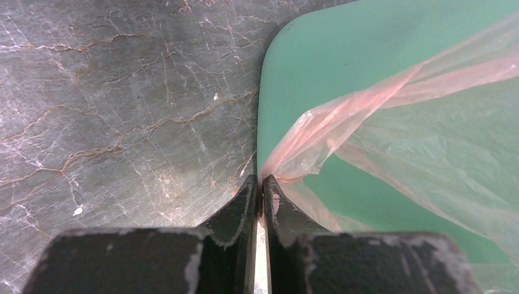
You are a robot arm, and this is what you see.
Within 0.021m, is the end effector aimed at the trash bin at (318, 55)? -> no
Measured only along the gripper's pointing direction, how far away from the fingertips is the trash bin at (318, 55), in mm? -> around 66mm
